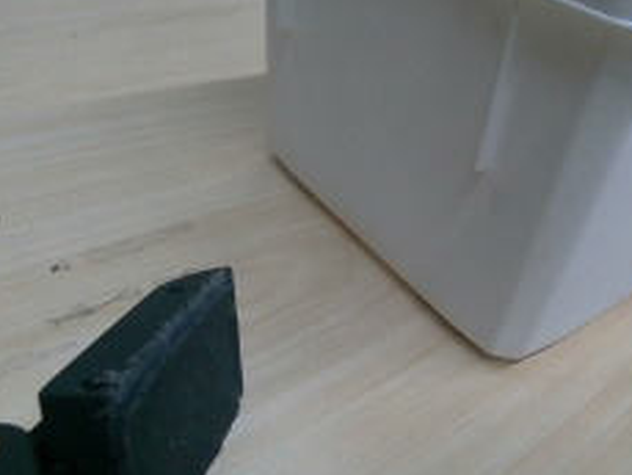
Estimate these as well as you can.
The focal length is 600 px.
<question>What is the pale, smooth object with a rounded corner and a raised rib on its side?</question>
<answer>A plastic bin or container.</answer>
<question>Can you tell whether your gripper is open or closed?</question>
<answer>Not for sure; only one finger is visible.</answer>
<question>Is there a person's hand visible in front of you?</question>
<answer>No, none is visible.</answer>
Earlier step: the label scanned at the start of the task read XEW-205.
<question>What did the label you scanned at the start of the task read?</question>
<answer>XEW-205</answer>
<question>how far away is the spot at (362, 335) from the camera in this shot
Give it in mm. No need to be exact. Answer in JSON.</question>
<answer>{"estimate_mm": 214}</answer>
